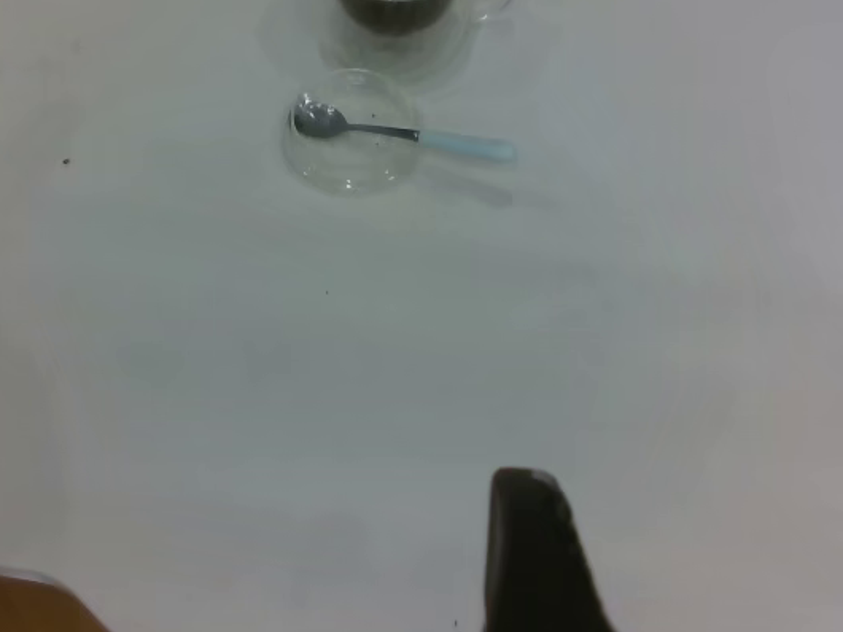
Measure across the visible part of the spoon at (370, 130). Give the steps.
True size ≈ 13.3 cm
Endpoints: (293, 112), (506, 162)
Size in pixels = sqrt((506 - 293)^2 + (162 - 112)^2) = 219 px
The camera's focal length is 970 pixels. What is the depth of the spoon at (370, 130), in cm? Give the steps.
Distance = focal length * true size / size in pixels = 970 * 13.3 / 219 = 58.9 cm
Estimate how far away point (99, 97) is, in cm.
60.6
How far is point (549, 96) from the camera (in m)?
0.597
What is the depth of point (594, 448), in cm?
48.2
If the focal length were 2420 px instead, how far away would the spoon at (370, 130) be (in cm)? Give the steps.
Distance = focal length * true size / size in pixels = 2420 * 13.3 / 219 = 147.0 cm
